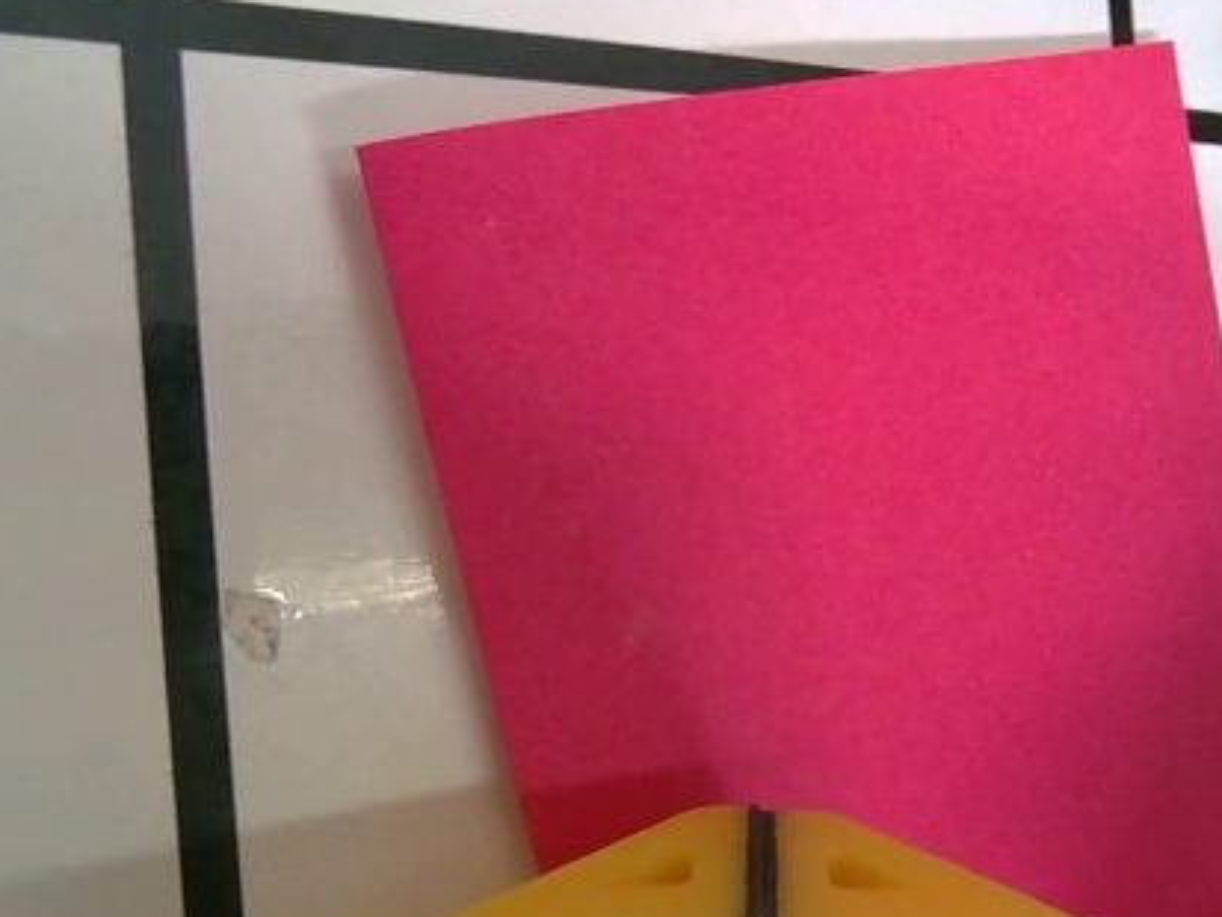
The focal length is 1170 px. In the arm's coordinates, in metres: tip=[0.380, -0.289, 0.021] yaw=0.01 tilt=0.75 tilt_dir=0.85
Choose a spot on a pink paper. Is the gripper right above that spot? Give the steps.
Pink paper: at (821, 388)
Spot straight below the gripper: (699, 837)
Offset right in the image: about 0.012 m
Offset up in the image: about 0.040 m
Image right, in the arm's axes = (cos(yaw), sin(yaw)) = (cos(0.01), sin(0.01)) = (1.000, 0.010)
Image up, in the arm's axes = (-sin(yaw), cos(yaw)) = (-0.010, 1.000)
Move = offset right * image right + offset up * image up = 0.012 * (1.000, 0.010) + 0.040 * (-0.010, 1.000) = (0.012, 0.040) m
Target = tip + move = (0.380, -0.289) + (0.012, 0.040) = (0.392, -0.249) m
Distance to move = sqrt(0.012^2 + 0.040^2) = 0.042 m
Lined up (within 0.02 m)? 0.042 >= 0.02, so no
